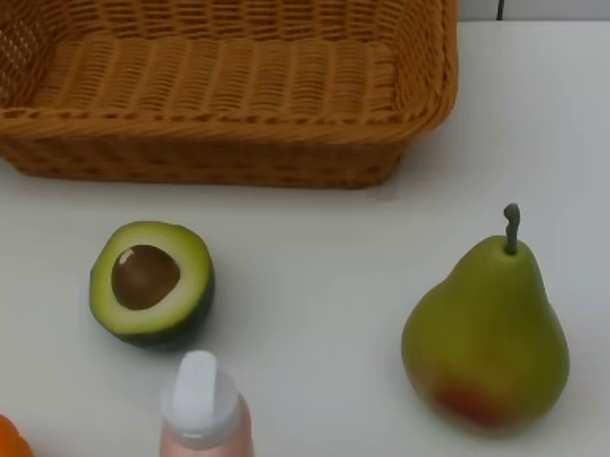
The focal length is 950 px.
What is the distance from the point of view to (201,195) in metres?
0.56

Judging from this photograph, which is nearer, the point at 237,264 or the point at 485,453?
the point at 485,453

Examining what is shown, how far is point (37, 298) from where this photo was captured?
512 mm

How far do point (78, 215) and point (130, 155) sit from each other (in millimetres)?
52

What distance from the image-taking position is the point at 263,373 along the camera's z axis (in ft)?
1.54

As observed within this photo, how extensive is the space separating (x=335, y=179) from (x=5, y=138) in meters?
0.18

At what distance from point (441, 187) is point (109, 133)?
192 millimetres

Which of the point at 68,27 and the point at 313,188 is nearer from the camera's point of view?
the point at 313,188

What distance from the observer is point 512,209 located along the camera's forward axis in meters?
0.36

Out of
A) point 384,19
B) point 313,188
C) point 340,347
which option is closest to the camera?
point 340,347

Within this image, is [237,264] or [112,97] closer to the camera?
[237,264]

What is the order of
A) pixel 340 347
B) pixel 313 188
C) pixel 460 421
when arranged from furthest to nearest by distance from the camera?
pixel 313 188 → pixel 340 347 → pixel 460 421

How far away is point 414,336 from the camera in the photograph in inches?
16.64

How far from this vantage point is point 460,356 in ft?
1.30

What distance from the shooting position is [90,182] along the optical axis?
57.7 cm

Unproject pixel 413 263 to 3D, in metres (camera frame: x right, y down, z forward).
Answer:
(0.058, 0.019, 0.516)

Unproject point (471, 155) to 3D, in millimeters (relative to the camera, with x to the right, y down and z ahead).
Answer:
(99, -43, 576)

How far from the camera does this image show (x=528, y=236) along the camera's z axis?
20.69 inches

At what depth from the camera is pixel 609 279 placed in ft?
1.64

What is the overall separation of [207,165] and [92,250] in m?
0.08

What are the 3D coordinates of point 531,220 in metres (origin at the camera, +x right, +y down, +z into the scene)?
(0.125, -0.004, 0.534)

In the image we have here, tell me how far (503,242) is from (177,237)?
7.04 inches

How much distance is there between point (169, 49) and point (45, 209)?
0.15m
